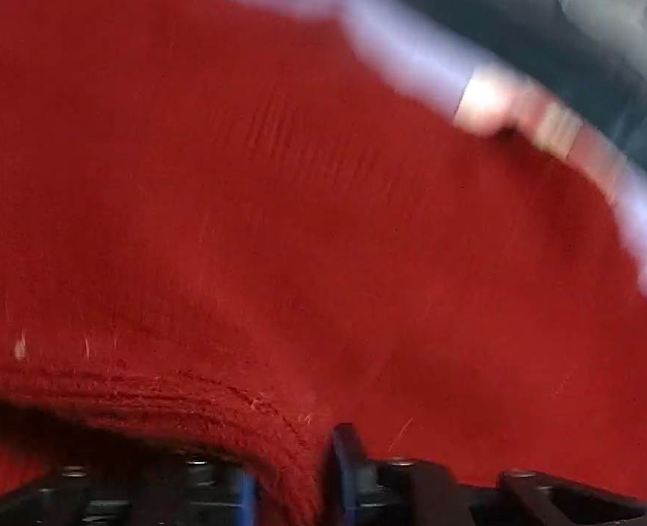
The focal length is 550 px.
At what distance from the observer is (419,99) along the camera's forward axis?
0.340 m

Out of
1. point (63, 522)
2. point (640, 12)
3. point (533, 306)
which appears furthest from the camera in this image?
point (640, 12)

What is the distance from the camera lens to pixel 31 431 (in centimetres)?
16.1

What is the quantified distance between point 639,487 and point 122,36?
14.15 inches

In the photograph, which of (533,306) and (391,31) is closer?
(533,306)

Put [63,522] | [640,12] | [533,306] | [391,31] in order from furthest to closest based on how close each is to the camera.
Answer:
[640,12] → [391,31] → [533,306] → [63,522]

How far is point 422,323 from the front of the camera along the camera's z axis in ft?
0.794

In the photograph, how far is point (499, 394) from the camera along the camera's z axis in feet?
0.805

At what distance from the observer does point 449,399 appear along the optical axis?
232 mm

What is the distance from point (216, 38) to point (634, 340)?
0.300 m

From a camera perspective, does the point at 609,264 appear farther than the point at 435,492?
Yes

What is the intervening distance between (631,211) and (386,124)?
0.823 ft

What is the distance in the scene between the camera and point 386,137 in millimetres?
304

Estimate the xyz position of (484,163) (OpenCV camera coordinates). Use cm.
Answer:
(10.0, -6.2, 33.4)

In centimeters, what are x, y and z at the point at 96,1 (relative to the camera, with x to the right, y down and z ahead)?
(-10.8, -12.9, 23.4)

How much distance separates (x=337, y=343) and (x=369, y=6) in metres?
0.286

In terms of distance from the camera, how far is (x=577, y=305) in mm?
298

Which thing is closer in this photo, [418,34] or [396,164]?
[396,164]

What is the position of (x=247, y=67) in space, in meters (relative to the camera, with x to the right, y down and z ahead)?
(-0.039, -0.104, 0.281)

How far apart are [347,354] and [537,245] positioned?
0.517 feet

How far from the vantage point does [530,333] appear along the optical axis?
0.890ft

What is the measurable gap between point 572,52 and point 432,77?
358mm

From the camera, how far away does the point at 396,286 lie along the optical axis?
24.4cm
